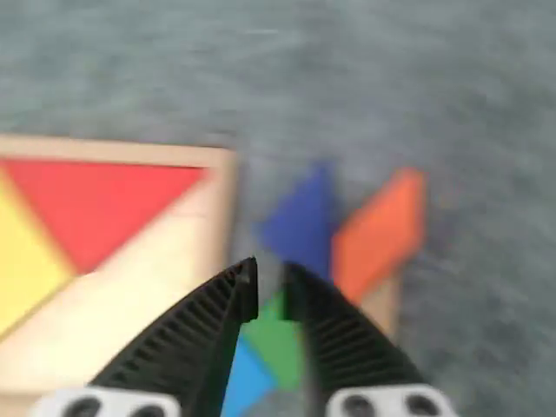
(1) Depth to the dark blue triangle at <300, 221>, please. Report lengths in m. Return JSON.
Solution: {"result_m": 0.177}
(2) I need to know which is nearer the camera, the spot at pixel <169, 369> or the spot at pixel <171, 120>. Return JSON.
Solution: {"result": "spot at pixel <169, 369>"}
(3) Who is nearer to the camera, the spot at pixel <153, 299> or the spot at pixel <115, 359>? Return JSON.
Solution: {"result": "spot at pixel <115, 359>"}
(4) need distance the dark blue triangle at <300, 221> to the spot at pixel <115, 359>
Report lengths in m. Return JSON.
Solution: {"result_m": 0.106}
